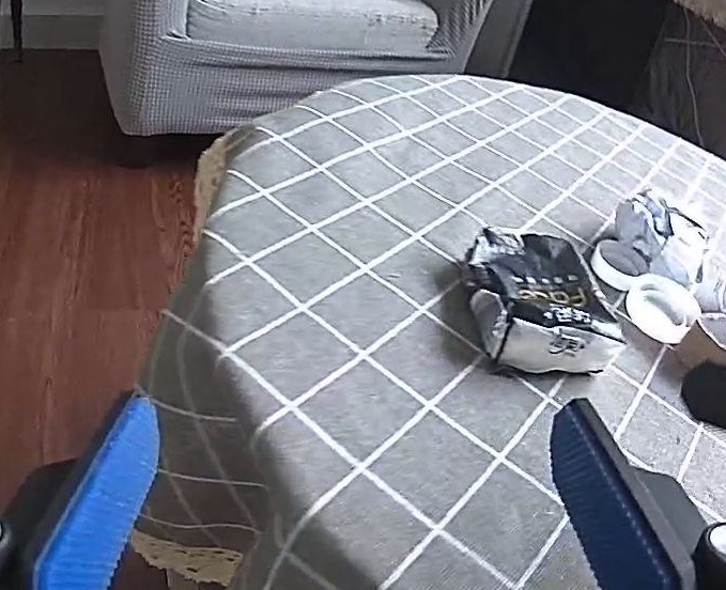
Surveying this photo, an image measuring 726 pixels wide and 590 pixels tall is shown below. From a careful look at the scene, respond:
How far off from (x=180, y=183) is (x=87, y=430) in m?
0.567

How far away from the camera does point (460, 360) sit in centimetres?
26.0

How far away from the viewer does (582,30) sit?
5.205 feet

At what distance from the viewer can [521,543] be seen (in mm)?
201

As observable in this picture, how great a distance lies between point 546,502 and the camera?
0.216m

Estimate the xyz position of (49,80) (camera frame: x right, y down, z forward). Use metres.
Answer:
(-0.743, -0.495, 1.371)

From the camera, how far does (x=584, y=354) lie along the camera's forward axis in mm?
255

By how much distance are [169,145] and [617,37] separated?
1.226 meters

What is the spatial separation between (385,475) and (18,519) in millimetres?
148

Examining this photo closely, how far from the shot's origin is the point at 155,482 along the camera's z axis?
1.010 ft

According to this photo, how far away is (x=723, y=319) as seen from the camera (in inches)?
11.19

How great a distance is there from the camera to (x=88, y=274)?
0.961m

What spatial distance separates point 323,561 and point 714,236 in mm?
340

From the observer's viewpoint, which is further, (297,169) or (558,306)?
(297,169)

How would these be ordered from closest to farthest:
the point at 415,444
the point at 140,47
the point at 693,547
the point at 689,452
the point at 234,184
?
the point at 693,547
the point at 415,444
the point at 689,452
the point at 234,184
the point at 140,47

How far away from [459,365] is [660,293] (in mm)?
134

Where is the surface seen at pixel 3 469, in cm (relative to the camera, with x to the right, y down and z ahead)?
(-42.8, 22.0, 68.9)

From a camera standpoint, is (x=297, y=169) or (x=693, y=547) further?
(x=297, y=169)

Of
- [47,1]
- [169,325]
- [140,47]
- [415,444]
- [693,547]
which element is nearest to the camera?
[693,547]

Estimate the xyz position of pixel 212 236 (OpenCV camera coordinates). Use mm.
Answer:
(-66, -25, 281)

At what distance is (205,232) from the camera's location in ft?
0.937

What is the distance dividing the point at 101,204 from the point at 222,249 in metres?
0.915

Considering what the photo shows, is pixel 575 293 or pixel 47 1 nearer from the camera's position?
pixel 575 293
